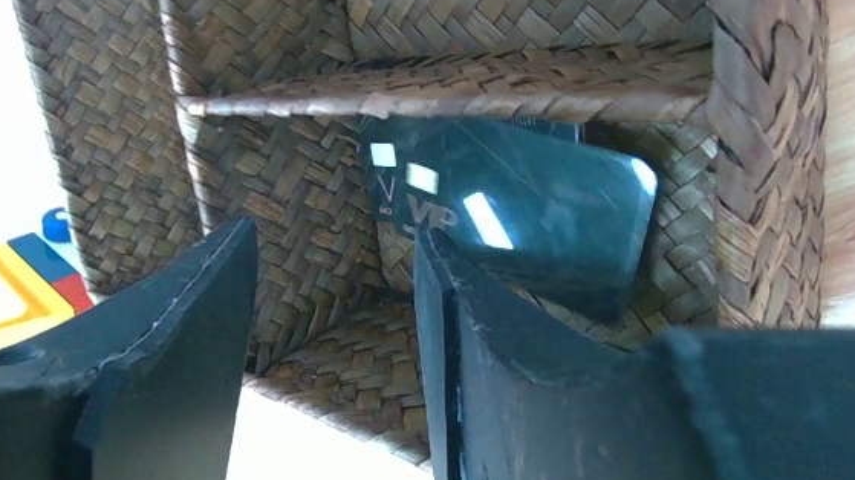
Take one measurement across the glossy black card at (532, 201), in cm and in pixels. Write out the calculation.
True size ≈ 10.1 cm
Opposite edges: (365, 124), (641, 252)
Size in pixels = √((641 − 365)² + (252 − 124)²) = 304 px
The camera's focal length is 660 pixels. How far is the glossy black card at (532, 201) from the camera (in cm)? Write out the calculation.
Distance = focal length × true size ÷ size in pixels = 660 × 10.1 ÷ 304 = 21.9 cm
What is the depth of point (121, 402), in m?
0.066
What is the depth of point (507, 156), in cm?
20.7
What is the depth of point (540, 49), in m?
0.191
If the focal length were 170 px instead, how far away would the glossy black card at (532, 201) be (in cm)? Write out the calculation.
Distance = focal length × true size ÷ size in pixels = 170 × 10.1 ÷ 304 = 5.6 cm
